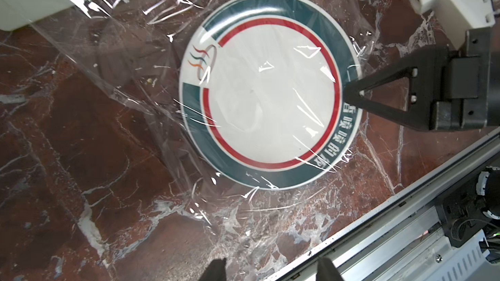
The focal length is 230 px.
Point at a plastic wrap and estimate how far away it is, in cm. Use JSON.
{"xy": [129, 54], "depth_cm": 21.2}
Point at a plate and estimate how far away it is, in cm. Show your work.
Location: (268, 89)
Edges: (179, 94), (342, 88)
Apparent span = √((342 − 179)² + (94 − 88)²) = 163 px
True span ≈ 16.5 cm
Distance from the camera = focal length × true span / apparent span = 230 × 16.5 / 163 = 23.3 cm
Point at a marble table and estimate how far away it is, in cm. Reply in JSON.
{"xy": [32, 184], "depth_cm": 18.4}
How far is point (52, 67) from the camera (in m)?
0.19
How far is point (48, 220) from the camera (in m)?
0.18
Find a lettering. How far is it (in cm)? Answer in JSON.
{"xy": [341, 135], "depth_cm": 24.6}
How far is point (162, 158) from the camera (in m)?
0.21
